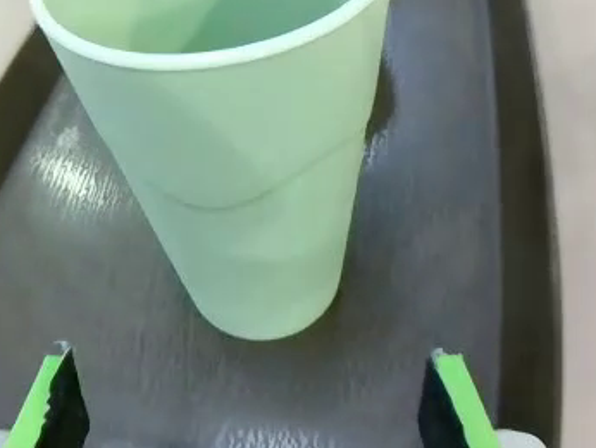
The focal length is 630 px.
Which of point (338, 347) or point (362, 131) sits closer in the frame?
point (362, 131)

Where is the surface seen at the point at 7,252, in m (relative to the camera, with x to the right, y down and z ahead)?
(-0.139, 0.015, 0.277)

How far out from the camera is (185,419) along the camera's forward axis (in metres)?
0.231

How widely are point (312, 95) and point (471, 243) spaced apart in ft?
0.519

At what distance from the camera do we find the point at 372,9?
4.93 inches

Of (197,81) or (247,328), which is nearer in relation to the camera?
(197,81)

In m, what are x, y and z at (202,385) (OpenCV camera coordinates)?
(-0.037, 0.064, 0.238)

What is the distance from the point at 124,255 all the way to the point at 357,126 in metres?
0.153

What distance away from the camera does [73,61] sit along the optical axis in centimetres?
12.3

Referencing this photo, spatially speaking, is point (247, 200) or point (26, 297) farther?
point (26, 297)

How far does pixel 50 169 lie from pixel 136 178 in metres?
0.167

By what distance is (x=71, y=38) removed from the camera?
11.8 centimetres

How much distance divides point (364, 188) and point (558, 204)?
0.093 meters

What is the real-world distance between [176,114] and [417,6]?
0.275 m

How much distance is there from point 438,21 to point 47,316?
267 mm

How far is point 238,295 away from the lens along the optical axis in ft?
0.687

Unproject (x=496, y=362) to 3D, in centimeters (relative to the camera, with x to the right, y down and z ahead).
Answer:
(7.8, 5.5, 23.4)

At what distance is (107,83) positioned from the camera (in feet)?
0.399

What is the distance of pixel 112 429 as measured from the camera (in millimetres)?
230

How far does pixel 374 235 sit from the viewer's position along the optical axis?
0.893ft

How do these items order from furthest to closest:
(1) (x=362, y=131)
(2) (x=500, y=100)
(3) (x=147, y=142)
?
(2) (x=500, y=100) → (1) (x=362, y=131) → (3) (x=147, y=142)

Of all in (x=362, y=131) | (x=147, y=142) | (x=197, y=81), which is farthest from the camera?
(x=362, y=131)

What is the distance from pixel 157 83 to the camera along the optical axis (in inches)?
4.63
